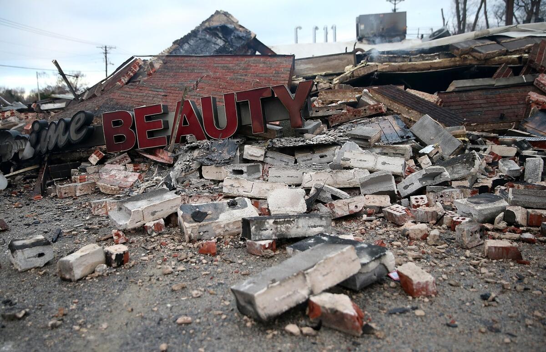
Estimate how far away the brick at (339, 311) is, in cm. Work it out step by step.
Endpoints: (308, 301), (363, 320)
Physical size ≈ 39.3 cm
Size in the image = √((363 − 308)² + (320 − 301)²) = 58 px
Focal length ≈ 360 px
Distance from the camera = focal length × physical size ÷ size in the image = 360 × 39.3 ÷ 58 = 243.9 cm
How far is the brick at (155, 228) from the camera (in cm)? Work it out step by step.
Endpoints: (145, 230), (164, 224)
Physical size ≈ 25.5 cm
Size in the image = √((164 − 145)² + (230 − 224)²) = 20 px
Distance from the camera = focal length × physical size ÷ size in the image = 360 × 25.5 ÷ 20 = 459.0 cm
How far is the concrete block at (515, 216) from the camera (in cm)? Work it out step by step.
Endpoints: (504, 216), (527, 216)
Physical size ≈ 27.1 cm
Size in the image = 527 − 504 = 23 px
Distance from the camera = focal length × physical size ÷ size in the image = 360 × 27.1 ÷ 23 = 424.2 cm
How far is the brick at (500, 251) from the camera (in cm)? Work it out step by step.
Endpoints: (484, 250), (520, 251)
Physical size ≈ 34.7 cm
Size in the image = √((520 − 484)² + (251 − 250)²) = 36 px
Distance from the camera = focal length × physical size ÷ size in the image = 360 × 34.7 ÷ 36 = 347.0 cm
